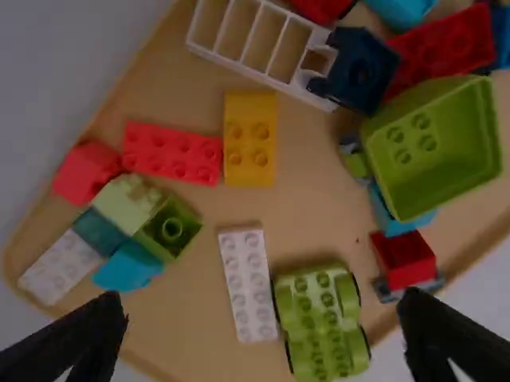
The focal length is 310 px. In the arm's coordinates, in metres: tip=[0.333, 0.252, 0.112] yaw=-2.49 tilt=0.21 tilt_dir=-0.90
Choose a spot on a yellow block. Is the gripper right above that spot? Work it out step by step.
Yellow block: pixel (249, 139)
Spot straight below the gripper: (263, 198)
Error right in the picture ≈ -0.009 m
Error up in the picture ≈ 0.043 m
Picture right, in the arm's axes = (cos(yaw), sin(yaw)) = (cos(-2.49), sin(-2.49)) = (-0.795, -0.606)
Picture up, in the arm's axes = (-sin(yaw), cos(yaw)) = (0.606, -0.795)
Move = error right * picture right + error up * picture up = -0.009 * (-0.795, -0.606) + 0.043 * (0.606, -0.795) = (0.033, -0.029) m
Target = tip + move = (0.333, 0.252) + (0.033, -0.029) = (0.366, 0.223) m
Length of the move = sqrt(0.033^2 + (-0.029)^2) = 0.044 m
Lined up (within 0.02 m)? 0.044 >= 0.02, so no
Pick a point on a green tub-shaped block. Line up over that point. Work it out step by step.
Green tub-shaped block: pixel (430, 147)
Spot straight below the gripper: (263, 198)
Error right in the picture ≈ 0.095 m
Error up in the picture ≈ 0.039 m
Picture right, in the arm's axes = (cos(yaw), sin(yaw)) = (cos(-2.49), sin(-2.49)) = (-0.795, -0.606)
Picture up, in the arm's axes = (-sin(yaw), cos(yaw)) = (0.606, -0.795)
Move = error right * picture right + error up * picture up = 0.095 * (-0.795, -0.606) + 0.039 * (0.606, -0.795) = (-0.052, -0.089) m
Target = tip + move = (0.333, 0.252) + (-0.052, -0.089) = (0.281, 0.163) m
Length of the move = sqrt((-0.052)^2 + (-0.089)^2) = 0.103 m
Lined up to begin with (within 0.02 m)? 0.103 >= 0.02, so no
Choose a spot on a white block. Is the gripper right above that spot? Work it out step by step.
White block: pixel (248, 286)
Spot straight below the gripper: (263, 198)
Error right in the picture ≈ -0.012 m
Error up in the picture ≈ -0.069 m
Picture right, in the arm's axes = (cos(yaw), sin(yaw)) = (cos(-2.49), sin(-2.49)) = (-0.795, -0.606)
Picture up, in the arm's axes = (-sin(yaw), cos(yaw)) = (0.606, -0.795)
Move = error right * picture right + error up * picture up = -0.012 * (-0.795, -0.606) + (-0.069) * (0.606, -0.795) = (-0.032, 0.062) m
Target = tip + move = (0.333, 0.252) + (-0.032, 0.062) = (0.301, 0.314) m
Length of the move = sqrt((-0.032)^2 + 0.062^2) = 0.070 m
Lined up (within 0.02 m)? 0.070 >= 0.02, so no
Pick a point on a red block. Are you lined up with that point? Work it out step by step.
Red block: pixel (173, 152)
Spot straight below the gripper: (263, 198)
Error right in the picture ≈ -0.058 m
Error up in the picture ≈ 0.034 m
Picture right, in the arm's axes = (cos(yaw), sin(yaw)) = (cos(-2.49), sin(-2.49)) = (-0.795, -0.606)
Picture up, in the arm's axes = (-sin(yaw), cos(yaw)) = (0.606, -0.795)
Move = error right * picture right + error up * picture up = -0.058 * (-0.795, -0.606) + 0.034 * (0.606, -0.795) = (0.067, 0.008) m
Target = tip + move = (0.333, 0.252) + (0.067, 0.008) = (0.400, 0.260) m
Length of the move = sqrt(0.067^2 + 0.008^2) = 0.067 m
Lined up (within 0.02 m)? 0.067 >= 0.02, so no
